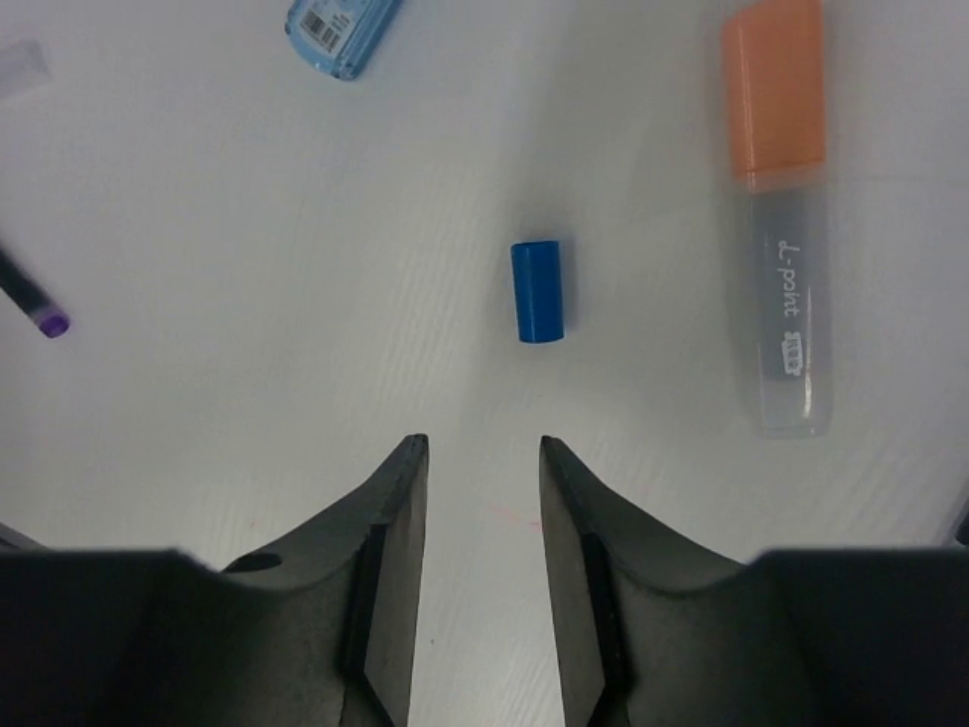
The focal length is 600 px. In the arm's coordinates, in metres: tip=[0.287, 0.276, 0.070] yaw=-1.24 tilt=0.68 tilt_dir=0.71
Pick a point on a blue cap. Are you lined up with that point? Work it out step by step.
Blue cap: at (538, 293)
Spot straight below the gripper: (536, 383)
Offset right in the picture ~ 0.003 m
Offset up in the picture ~ 0.034 m
Picture right, in the arm's axes = (cos(yaw), sin(yaw)) = (cos(-1.24), sin(-1.24)) = (0.325, -0.946)
Picture up, in the arm's axes = (-sin(yaw), cos(yaw)) = (0.946, 0.325)
Move = offset right * picture right + offset up * picture up = 0.003 * (0.325, -0.946) + 0.034 * (0.946, 0.325) = (0.033, 0.008) m
Goal = tip + move = (0.287, 0.276) + (0.033, 0.008) = (0.320, 0.284) m
Distance to move = sqrt(0.033**2 + 0.008**2) = 0.034 m
Lined up (within 0.02 m)? 0.034 >= 0.02, so no
